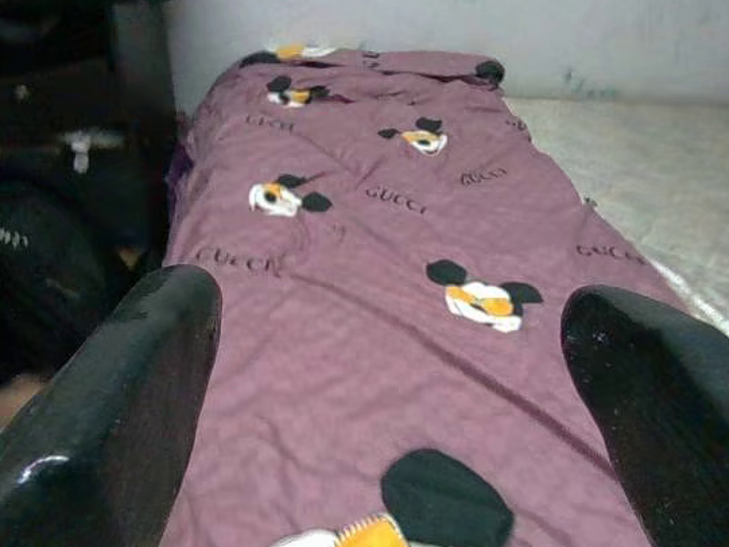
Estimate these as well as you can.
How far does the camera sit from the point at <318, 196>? 823 millimetres
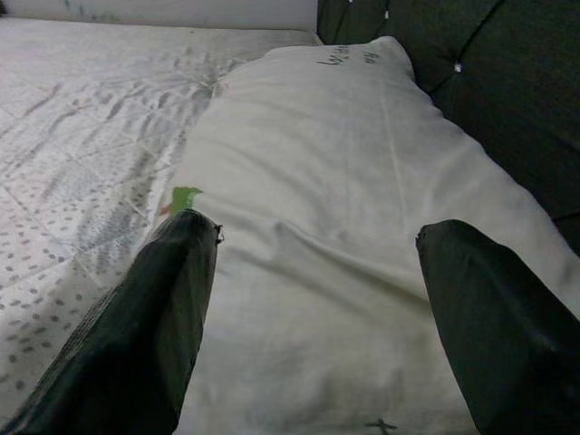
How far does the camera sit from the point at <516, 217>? 230 millimetres
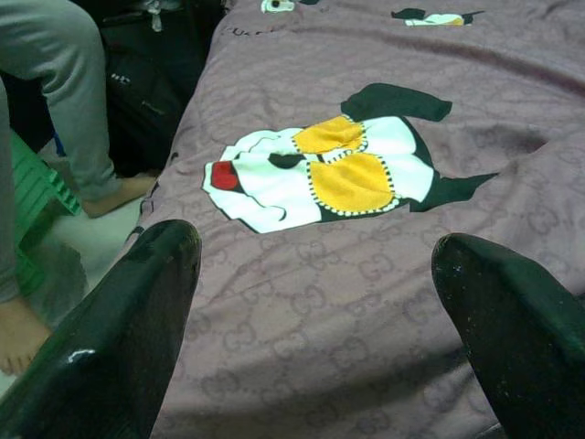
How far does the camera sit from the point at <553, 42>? 445 millimetres
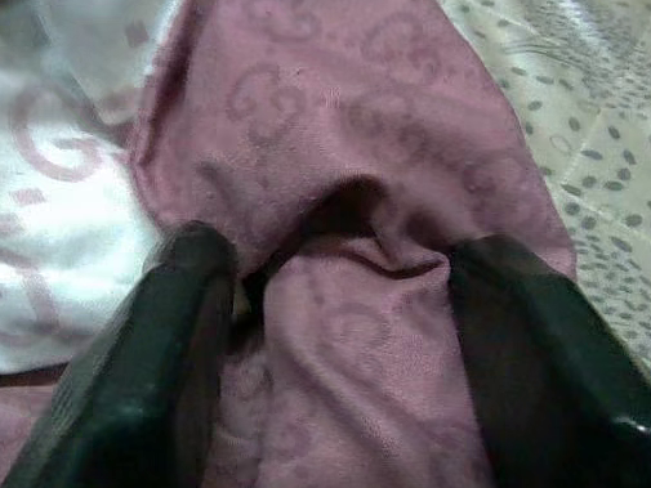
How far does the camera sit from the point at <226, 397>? 98 millimetres
